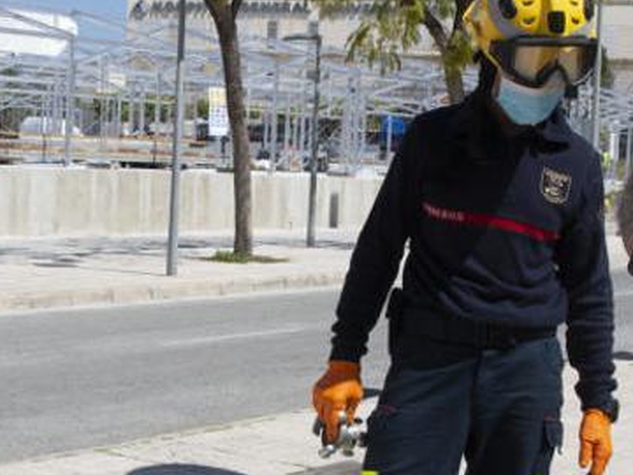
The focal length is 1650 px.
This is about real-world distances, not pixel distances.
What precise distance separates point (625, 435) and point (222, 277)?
11.0 metres

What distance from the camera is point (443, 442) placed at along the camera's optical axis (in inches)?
152

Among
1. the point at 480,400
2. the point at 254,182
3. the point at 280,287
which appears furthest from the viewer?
the point at 254,182

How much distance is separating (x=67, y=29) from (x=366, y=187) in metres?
7.57

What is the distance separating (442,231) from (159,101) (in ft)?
94.8

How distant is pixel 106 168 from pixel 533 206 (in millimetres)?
24308

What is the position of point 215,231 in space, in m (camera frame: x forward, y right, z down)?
(29.57, -1.82, -0.11)

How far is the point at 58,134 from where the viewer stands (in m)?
29.7

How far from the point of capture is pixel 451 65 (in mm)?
21399

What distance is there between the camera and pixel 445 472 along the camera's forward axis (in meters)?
3.88

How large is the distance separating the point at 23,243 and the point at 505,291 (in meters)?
20.6

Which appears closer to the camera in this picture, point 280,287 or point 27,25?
point 280,287

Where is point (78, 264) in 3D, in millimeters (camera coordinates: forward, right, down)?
(20590, -2989, 340)

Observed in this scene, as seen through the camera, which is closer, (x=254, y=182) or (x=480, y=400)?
(x=480, y=400)

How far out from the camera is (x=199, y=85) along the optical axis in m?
31.6

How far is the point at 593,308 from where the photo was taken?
13.8 feet

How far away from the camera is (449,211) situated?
3.94 m

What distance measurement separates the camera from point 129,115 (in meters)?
32.4

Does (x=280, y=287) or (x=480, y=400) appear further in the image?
(x=280, y=287)

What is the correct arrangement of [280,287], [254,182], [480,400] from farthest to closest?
[254,182]
[280,287]
[480,400]

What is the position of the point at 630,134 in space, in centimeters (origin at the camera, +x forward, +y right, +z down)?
(4241, 786, -256)

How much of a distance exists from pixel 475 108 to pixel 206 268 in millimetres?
17306

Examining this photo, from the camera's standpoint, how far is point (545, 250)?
4.03 m
